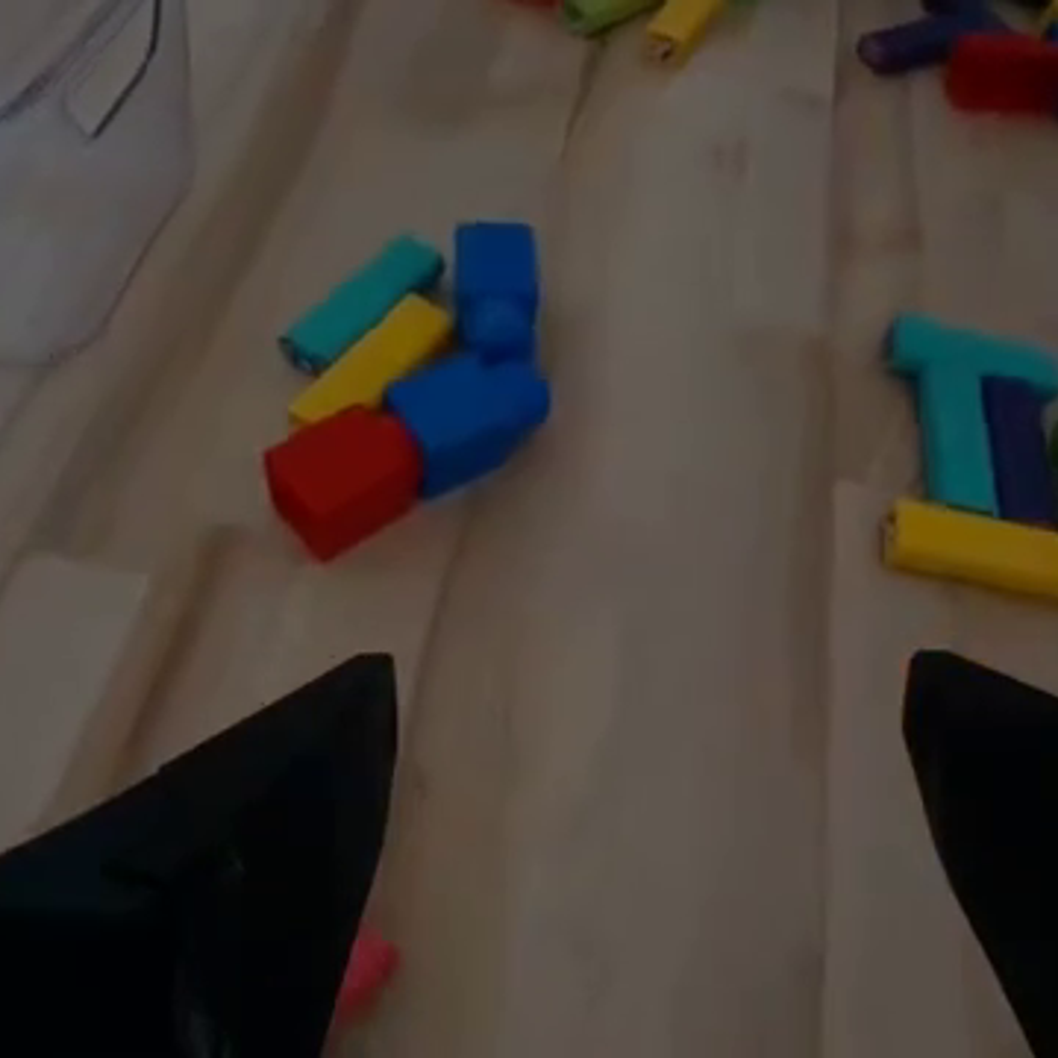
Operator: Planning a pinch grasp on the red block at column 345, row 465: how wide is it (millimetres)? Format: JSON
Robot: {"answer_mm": 51}
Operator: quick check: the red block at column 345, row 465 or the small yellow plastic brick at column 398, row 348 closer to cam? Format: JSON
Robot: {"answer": "red block"}
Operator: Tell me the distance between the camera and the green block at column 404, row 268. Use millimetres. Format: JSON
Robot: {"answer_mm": 390}
